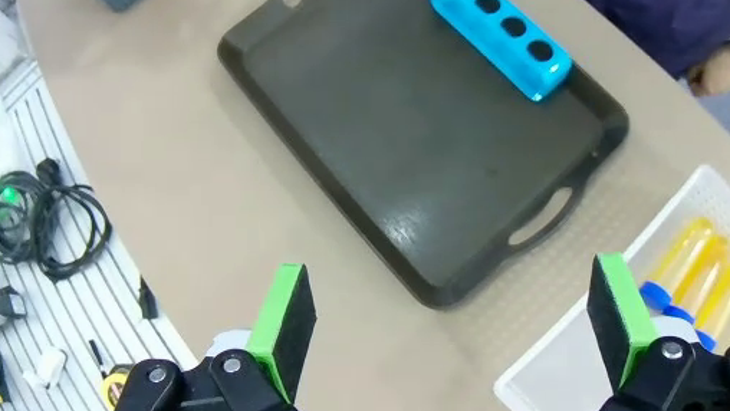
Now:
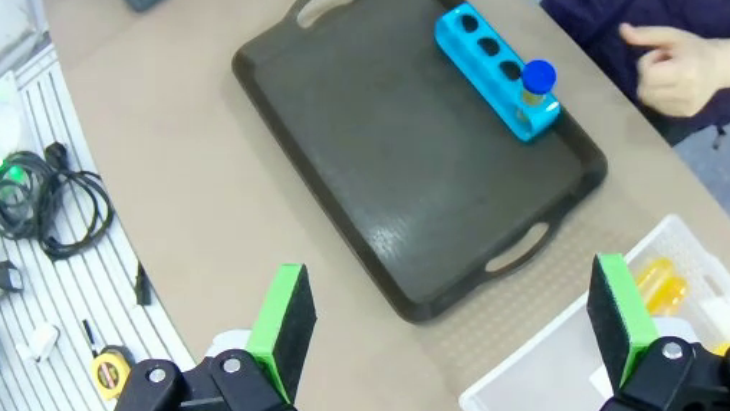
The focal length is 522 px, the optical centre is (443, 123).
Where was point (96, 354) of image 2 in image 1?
[106, 374]
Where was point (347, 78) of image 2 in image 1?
[340, 54]
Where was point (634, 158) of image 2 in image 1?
[655, 109]
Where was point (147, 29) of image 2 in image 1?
[128, 28]
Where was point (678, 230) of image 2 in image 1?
[712, 182]
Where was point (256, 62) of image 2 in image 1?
[244, 49]
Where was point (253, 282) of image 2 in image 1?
[259, 281]
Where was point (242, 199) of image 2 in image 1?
[239, 193]
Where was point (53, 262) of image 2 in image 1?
[55, 283]
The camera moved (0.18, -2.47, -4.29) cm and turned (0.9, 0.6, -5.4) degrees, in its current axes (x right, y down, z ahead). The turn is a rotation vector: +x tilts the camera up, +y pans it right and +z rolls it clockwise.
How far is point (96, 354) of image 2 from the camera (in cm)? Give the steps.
Same point in image 1: (106, 374)
Lens distortion: too large to triangulate
Estimated depth: about 58.7 cm
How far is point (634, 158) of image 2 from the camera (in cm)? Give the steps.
Same point in image 1: (655, 109)
Lens distortion: too large to triangulate
Estimated depth: about 60.2 cm
